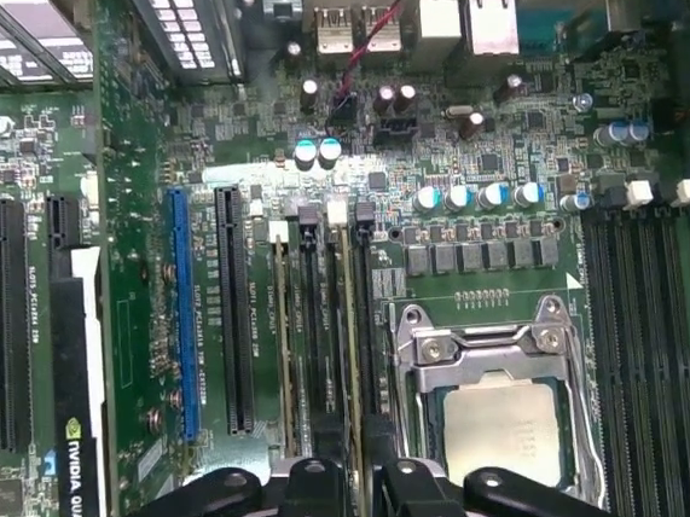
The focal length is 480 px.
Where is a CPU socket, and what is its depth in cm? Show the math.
Position in the image: (506, 420)
Opposite edges: (399, 411), (587, 399)
Span in pixels = √((587 − 399)² + (411 − 399)²) = 188 px
True span ≈ 7.4 cm
Depth = focal length × true span ÷ span in pixels = 480 × 7.4 ÷ 188 = 18.9 cm
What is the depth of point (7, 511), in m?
0.17
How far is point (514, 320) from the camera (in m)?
0.19
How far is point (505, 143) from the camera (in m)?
0.19
